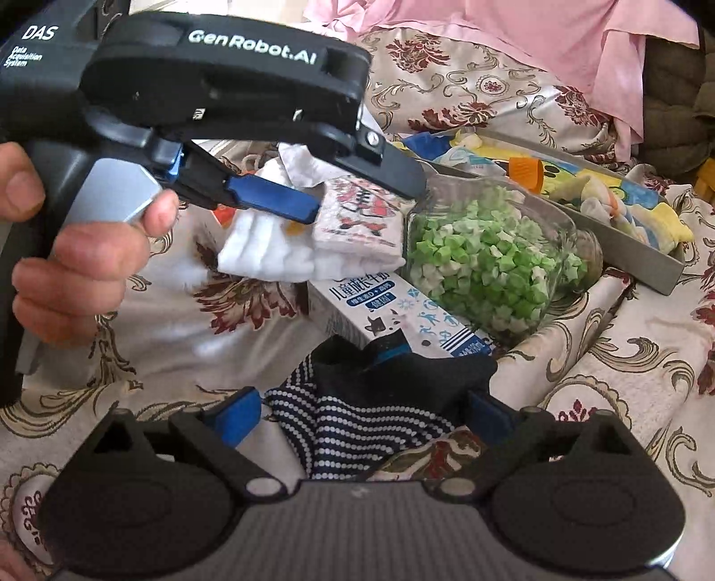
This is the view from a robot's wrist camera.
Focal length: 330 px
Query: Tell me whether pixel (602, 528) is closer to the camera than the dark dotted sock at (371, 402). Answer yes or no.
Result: yes
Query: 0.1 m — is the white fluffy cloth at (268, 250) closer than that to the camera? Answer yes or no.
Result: no
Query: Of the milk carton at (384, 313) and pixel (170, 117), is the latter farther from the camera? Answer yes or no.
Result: no
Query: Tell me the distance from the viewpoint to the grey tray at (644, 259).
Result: around 21.3 cm
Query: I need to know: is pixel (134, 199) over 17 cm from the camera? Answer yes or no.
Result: no
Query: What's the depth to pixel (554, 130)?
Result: around 45.9 cm
